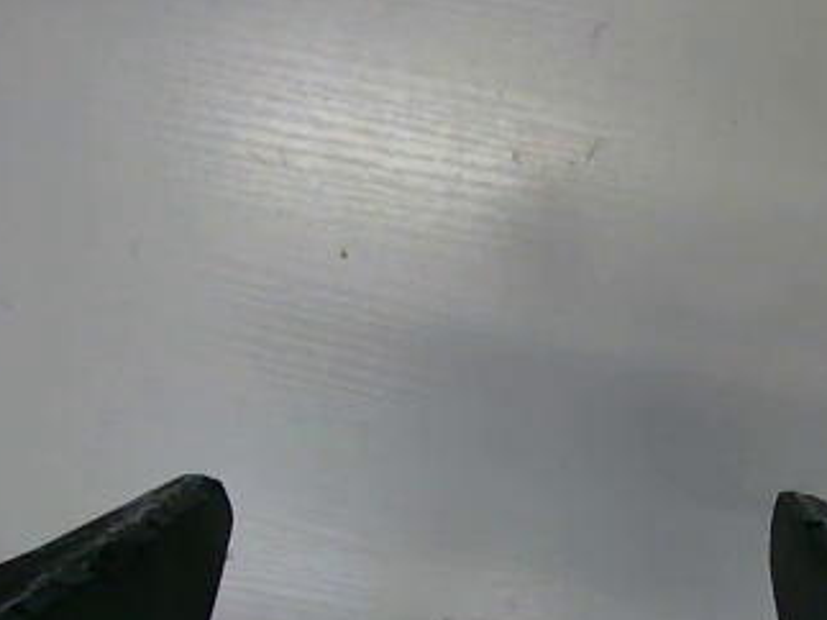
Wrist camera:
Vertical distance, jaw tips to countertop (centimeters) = 21.8
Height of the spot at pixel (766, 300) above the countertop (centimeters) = 0.0
